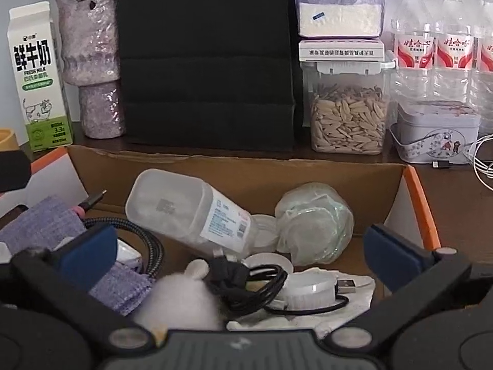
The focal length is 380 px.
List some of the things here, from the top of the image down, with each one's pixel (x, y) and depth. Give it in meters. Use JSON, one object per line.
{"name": "milk carton", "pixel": [33, 50], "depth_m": 0.510}
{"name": "clear plastic container", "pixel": [348, 99], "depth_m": 0.458}
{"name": "clear plastic container", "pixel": [186, 210], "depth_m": 0.234}
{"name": "clear plastic container", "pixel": [265, 240], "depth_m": 0.296}
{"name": "black coiled cable", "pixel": [155, 248], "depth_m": 0.233}
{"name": "black coiled cable", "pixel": [227, 280], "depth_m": 0.212}
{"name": "clear plastic container", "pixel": [312, 290], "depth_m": 0.194}

